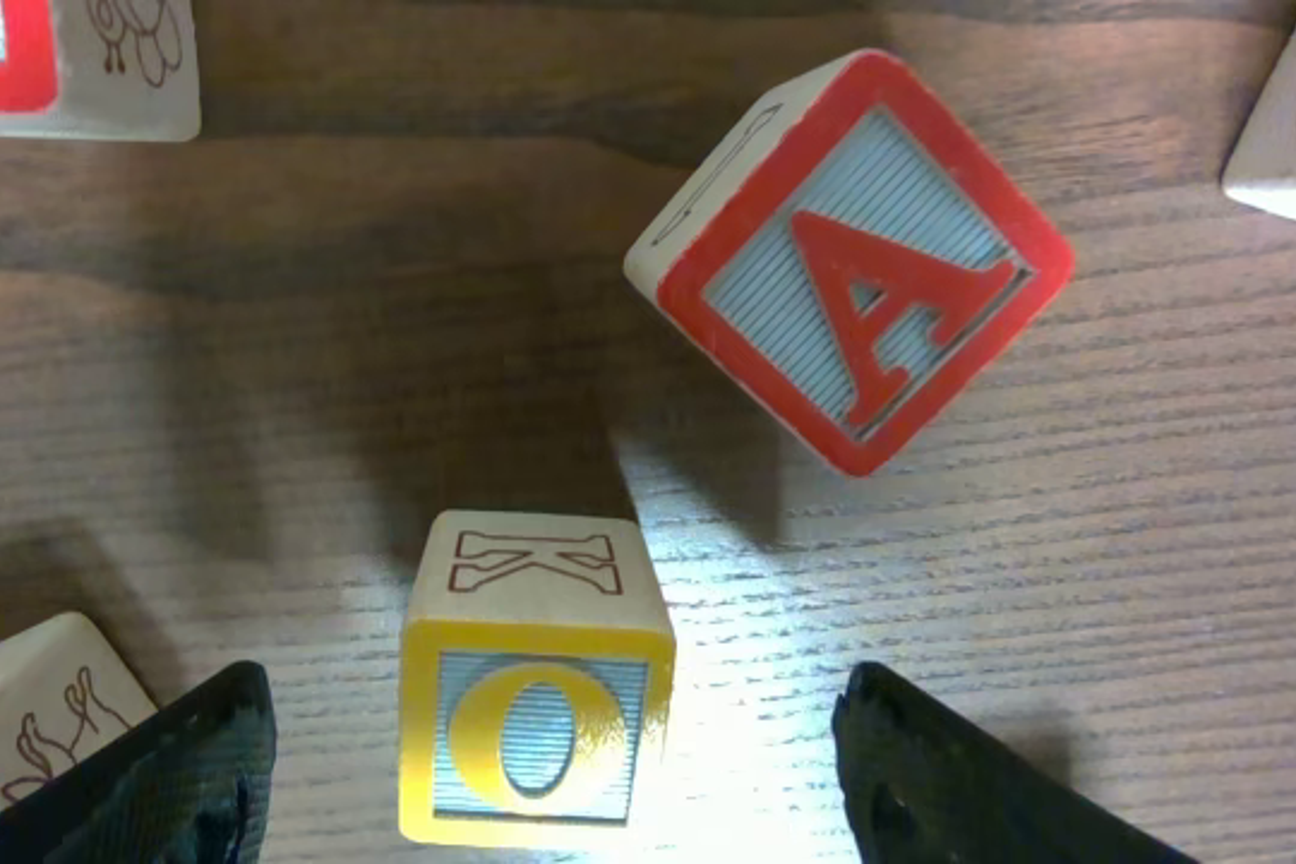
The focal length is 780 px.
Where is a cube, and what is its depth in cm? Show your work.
Location: (538, 639)
Edge pixels: (401, 677), (670, 682)
Span in the image = sqrt((670 - 401)^2 + (682 - 677)^2) = 269 px
Physical span: about 2.9 cm
Depth = focal length * physical span / span in the image = 780 * 2.9 / 269 = 8.4 cm
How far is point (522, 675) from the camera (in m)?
0.084
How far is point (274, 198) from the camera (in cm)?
9.8
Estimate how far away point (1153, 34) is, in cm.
9.5
